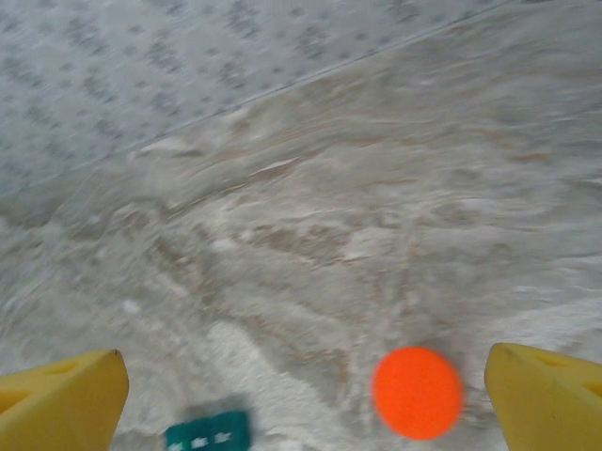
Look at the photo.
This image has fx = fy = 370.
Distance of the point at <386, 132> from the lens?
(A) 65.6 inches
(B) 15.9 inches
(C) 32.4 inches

(B)

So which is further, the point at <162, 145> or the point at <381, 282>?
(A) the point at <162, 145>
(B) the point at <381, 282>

(A)

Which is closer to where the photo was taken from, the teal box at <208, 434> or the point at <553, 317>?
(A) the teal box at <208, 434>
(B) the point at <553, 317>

(B)

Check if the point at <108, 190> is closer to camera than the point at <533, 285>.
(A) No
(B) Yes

(A)

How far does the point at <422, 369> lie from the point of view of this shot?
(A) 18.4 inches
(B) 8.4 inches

(B)

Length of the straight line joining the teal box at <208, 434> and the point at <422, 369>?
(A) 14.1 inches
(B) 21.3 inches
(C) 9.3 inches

(C)

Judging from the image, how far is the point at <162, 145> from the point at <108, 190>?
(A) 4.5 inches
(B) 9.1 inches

(A)

